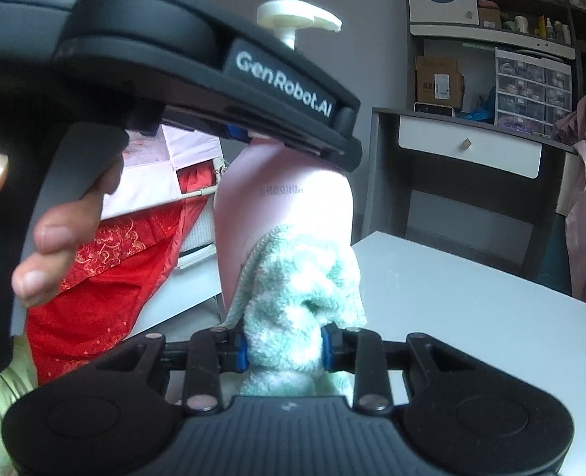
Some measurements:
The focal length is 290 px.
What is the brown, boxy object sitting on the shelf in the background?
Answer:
A cardboard box
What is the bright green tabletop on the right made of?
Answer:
The tabletop on the right is white, not bright green, and its material can't be told for sure.
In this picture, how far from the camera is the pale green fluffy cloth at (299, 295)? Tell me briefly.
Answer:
The distance from the camera to the pale green fluffy cloth at (299, 295) is 106 mm.
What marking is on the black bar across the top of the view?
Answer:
It has the text "GenRobot.AI" in light lettering.
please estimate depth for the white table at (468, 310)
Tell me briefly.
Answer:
From the viewpoint of this photo, the white table at (468, 310) is 277 mm away.
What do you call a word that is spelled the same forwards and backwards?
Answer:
It is called a palindrome.
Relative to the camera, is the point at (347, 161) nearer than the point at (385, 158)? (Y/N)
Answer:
Y
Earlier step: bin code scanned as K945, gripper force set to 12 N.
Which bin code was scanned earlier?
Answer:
K945
